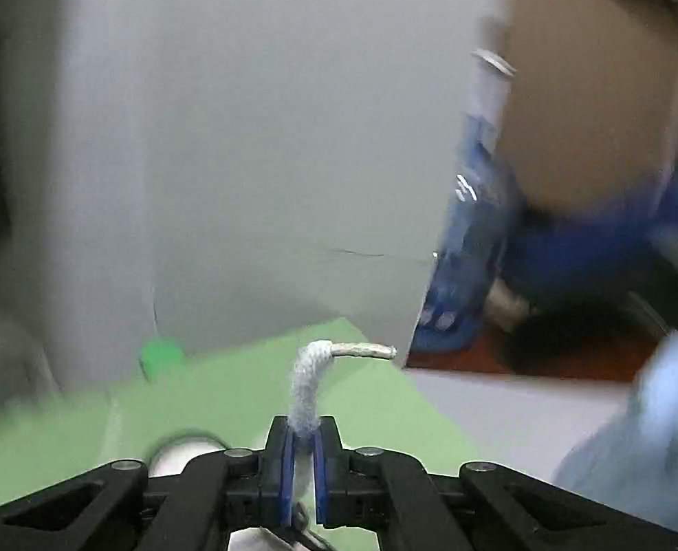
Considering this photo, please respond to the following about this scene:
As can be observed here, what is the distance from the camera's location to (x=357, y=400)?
17.06 inches

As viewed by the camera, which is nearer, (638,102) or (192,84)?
(192,84)

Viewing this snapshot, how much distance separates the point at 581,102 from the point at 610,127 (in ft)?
0.543

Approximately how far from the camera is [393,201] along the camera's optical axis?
451mm

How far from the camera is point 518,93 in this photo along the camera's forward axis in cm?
160.0

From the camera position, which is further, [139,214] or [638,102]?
[638,102]

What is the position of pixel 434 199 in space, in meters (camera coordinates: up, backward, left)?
(0.068, -0.449, -0.085)

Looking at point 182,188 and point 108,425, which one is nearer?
point 108,425

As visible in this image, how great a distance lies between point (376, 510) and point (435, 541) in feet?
0.098

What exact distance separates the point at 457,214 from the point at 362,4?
1.894 ft

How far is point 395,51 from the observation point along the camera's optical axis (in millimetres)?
379

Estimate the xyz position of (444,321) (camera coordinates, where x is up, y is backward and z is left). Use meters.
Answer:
(-0.089, -0.992, -0.209)

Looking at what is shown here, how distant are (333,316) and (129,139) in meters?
0.263

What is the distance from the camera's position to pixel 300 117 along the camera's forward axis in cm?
41.2

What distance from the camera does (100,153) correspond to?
426 mm

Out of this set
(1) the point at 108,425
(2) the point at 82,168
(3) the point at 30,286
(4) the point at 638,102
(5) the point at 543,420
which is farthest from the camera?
(4) the point at 638,102

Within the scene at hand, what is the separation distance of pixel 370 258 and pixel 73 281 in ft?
1.042

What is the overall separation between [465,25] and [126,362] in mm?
503

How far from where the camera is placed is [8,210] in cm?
42.2

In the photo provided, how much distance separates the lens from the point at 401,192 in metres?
0.446

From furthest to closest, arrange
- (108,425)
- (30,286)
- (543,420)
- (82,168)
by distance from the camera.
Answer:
(543,420)
(30,286)
(82,168)
(108,425)

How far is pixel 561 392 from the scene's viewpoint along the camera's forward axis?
98.2cm

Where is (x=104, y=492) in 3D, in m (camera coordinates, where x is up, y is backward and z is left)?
(-0.037, -0.075, 0.040)
